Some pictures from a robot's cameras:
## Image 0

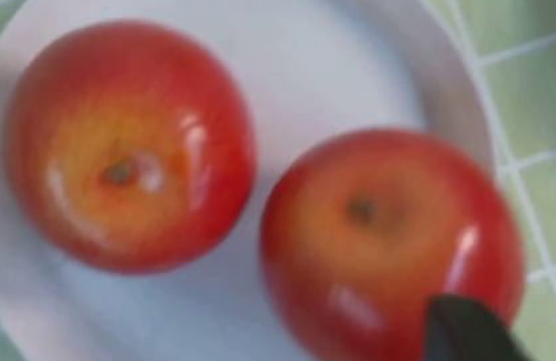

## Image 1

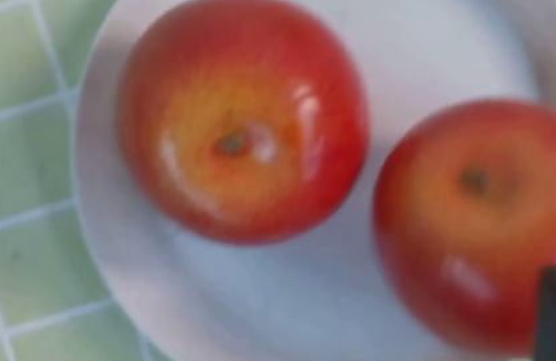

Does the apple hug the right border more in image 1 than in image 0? Yes.
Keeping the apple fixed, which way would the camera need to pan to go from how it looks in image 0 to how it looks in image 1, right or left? Left.
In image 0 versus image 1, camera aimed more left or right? Right.
